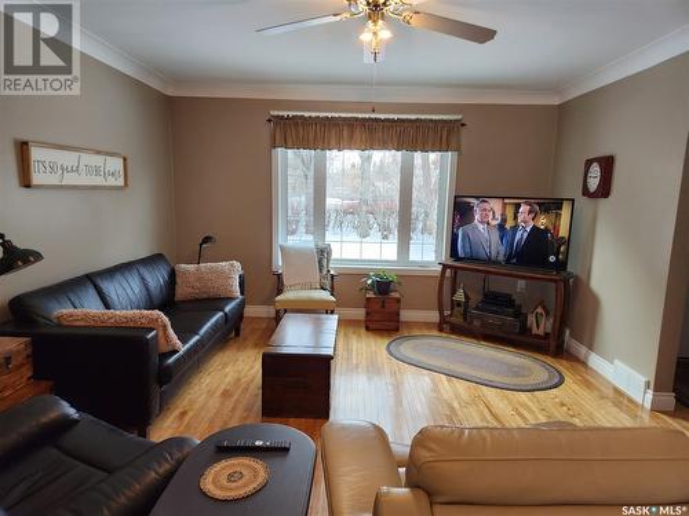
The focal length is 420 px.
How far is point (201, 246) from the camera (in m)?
4.246
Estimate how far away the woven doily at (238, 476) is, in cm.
131.7
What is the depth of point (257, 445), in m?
1.491
